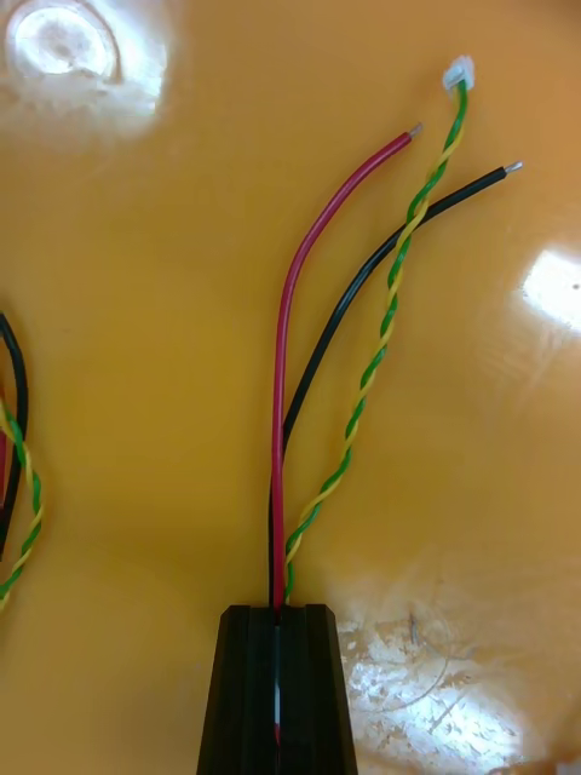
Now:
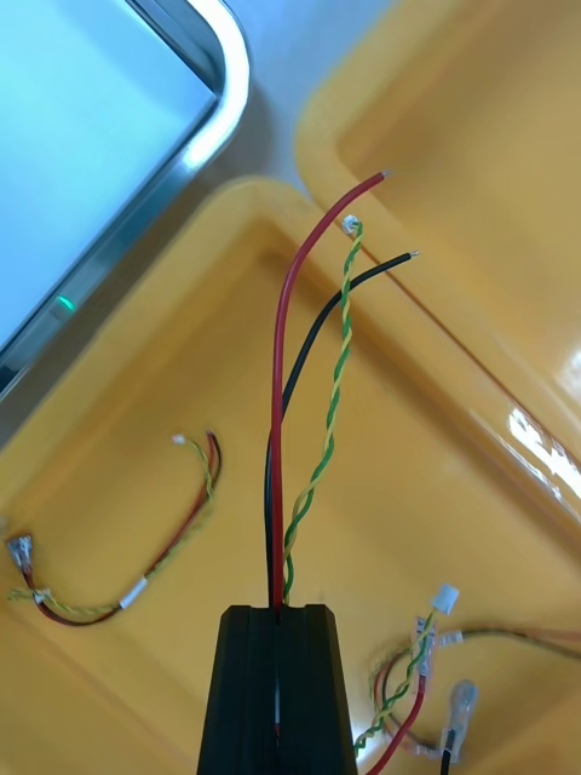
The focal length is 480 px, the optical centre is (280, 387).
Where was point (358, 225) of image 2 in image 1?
moved
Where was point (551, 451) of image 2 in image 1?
out of view
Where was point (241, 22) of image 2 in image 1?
out of view
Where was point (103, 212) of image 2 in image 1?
out of view
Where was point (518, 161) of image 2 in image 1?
out of view
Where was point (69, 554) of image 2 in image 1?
out of view
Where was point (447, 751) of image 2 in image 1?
out of view
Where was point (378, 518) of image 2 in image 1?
[505, 367]
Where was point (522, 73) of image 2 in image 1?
out of view
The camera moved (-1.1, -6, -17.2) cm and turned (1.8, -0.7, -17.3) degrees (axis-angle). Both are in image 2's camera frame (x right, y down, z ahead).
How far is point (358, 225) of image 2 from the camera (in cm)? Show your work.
Match in image 1: it moved, so can't triangulate
Estimated depth ≈ 17.3 cm
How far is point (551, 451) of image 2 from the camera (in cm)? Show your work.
Match in image 1: out of view, so can't triangulate
Estimated depth ≈ 18.4 cm
